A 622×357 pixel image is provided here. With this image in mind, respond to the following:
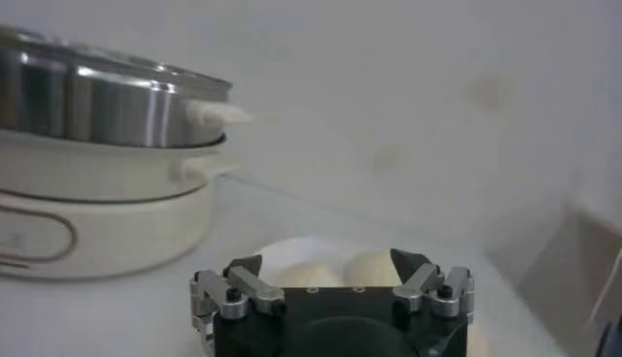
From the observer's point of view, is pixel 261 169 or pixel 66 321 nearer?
pixel 66 321

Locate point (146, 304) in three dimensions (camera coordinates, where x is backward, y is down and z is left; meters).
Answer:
(-0.302, 0.114, 0.159)

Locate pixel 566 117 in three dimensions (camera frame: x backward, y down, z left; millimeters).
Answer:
(-573, -120, -458)

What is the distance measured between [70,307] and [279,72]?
54.7cm

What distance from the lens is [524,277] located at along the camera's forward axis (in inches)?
24.96

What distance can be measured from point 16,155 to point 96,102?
2.74 inches

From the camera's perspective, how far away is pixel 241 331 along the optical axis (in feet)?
0.44

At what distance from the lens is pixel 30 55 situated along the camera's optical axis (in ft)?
0.74

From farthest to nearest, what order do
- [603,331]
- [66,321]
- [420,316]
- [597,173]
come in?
[597,173]
[603,331]
[66,321]
[420,316]

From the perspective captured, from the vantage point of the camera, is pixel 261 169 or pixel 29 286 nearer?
pixel 29 286

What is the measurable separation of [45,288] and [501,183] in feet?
2.26

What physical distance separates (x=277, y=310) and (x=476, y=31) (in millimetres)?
634

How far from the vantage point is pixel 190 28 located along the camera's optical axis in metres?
0.69

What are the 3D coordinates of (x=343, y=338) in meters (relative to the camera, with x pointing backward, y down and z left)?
(-0.127, 0.061, -0.012)

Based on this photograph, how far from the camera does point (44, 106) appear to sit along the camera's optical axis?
23.4cm

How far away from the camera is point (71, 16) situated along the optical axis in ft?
2.37

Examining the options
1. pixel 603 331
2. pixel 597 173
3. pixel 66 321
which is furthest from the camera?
pixel 597 173

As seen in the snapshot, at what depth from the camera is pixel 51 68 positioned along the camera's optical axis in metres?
0.23

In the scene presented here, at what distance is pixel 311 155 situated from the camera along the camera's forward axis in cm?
67.4

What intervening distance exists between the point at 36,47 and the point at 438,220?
641 mm

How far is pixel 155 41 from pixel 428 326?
789 millimetres

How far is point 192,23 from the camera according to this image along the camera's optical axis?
68.4cm
